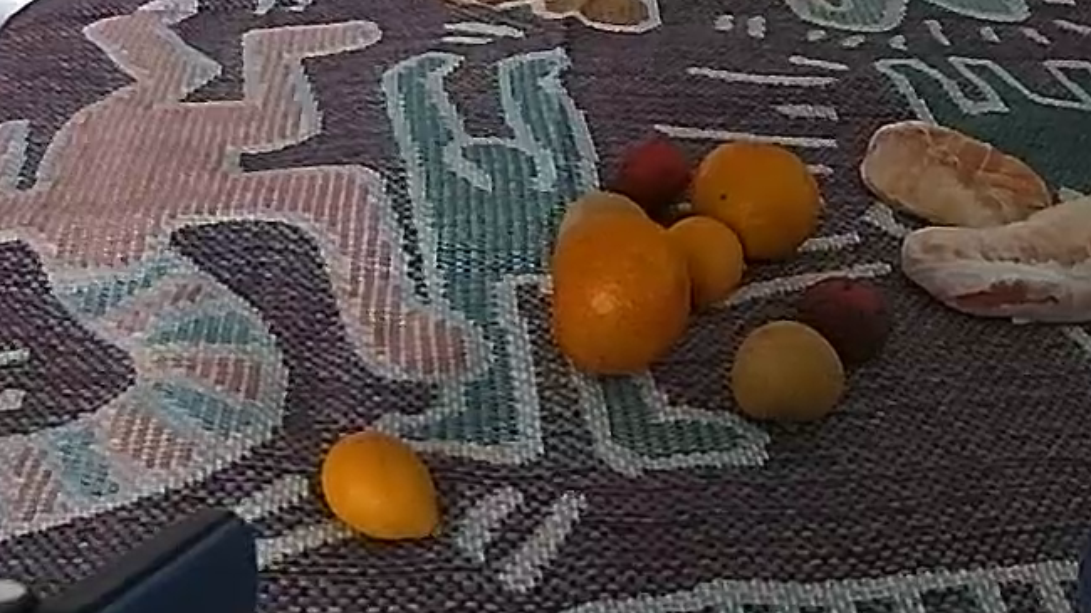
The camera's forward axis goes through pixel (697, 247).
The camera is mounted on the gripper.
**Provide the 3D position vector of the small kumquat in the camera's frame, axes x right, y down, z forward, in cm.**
[-6.4, 5.7, 26.0]

